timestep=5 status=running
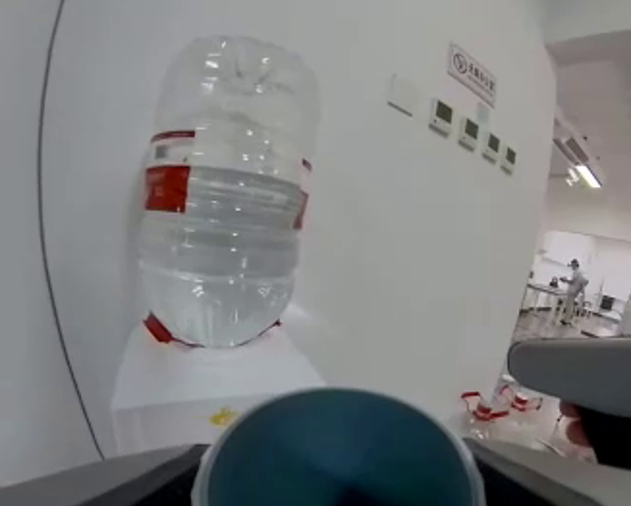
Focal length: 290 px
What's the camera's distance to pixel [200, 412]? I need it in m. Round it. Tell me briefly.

Depth: 0.33 meters.

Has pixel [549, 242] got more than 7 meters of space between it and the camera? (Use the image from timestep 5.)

no

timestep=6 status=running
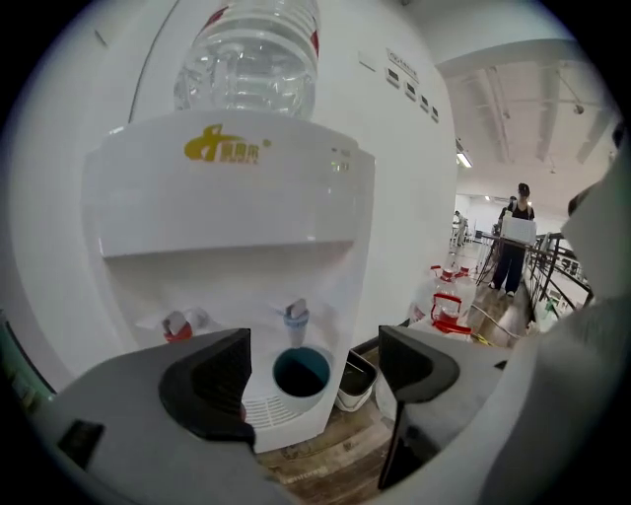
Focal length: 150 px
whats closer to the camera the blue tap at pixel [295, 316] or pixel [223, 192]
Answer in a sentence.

Pixel [223, 192] is closer.

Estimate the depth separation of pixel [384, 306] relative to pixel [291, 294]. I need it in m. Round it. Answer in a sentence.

My estimate is 0.52 meters.

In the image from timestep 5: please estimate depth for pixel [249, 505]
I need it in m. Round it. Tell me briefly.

Roughly 0.07 meters.

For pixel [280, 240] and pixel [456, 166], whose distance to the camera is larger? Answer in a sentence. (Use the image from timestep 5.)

Pixel [456, 166] is deeper.

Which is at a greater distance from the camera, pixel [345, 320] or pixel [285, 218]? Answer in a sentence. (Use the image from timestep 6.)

It's pixel [345, 320].

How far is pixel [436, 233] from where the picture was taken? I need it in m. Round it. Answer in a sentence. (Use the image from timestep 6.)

It's about 0.79 meters away.

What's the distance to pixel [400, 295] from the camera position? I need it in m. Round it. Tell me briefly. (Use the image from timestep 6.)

About 0.75 meters from the camera.

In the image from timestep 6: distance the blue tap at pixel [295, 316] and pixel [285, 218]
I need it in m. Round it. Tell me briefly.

Around 0.09 meters, point to point.

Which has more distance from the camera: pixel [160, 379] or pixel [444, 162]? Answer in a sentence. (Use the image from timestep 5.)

The more distant is pixel [444, 162].

